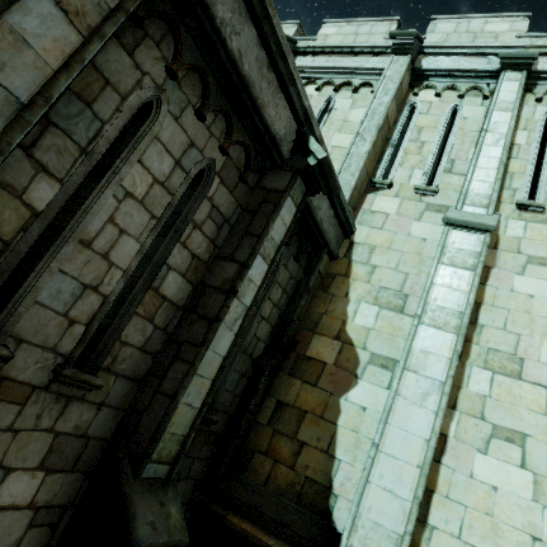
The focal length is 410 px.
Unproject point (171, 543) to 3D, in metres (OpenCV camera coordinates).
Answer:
(-0.93, 2.56, 4.24)

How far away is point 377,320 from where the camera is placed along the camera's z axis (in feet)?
22.7

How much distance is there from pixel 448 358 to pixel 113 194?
481cm

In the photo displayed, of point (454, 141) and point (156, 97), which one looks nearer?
point (156, 97)

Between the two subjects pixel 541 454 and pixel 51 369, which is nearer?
pixel 51 369

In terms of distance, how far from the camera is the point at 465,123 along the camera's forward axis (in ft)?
27.2

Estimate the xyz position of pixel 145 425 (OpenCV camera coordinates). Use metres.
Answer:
(-1.25, 1.51, 4.40)

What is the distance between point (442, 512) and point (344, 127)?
7919 mm

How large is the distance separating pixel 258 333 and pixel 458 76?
753 centimetres

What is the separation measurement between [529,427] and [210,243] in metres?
4.93

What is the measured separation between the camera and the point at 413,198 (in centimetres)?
794

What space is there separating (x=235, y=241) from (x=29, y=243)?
2.30m

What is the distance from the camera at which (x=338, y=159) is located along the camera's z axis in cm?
916

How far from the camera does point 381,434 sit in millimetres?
5538

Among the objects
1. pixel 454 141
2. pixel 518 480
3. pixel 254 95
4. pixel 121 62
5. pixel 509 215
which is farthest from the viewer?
pixel 454 141

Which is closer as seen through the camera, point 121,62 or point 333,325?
point 121,62

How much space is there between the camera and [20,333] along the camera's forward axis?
11.3 feet

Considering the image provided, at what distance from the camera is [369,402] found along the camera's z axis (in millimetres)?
6293

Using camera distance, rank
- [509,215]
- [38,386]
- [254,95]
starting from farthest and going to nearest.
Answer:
[509,215] > [254,95] > [38,386]

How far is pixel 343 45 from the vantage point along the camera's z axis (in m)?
10.4

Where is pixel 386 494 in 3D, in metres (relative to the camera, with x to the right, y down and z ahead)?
(1.45, 2.75, 5.19)

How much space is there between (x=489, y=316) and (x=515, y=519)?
2725 mm

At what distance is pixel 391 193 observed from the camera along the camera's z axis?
8193 millimetres
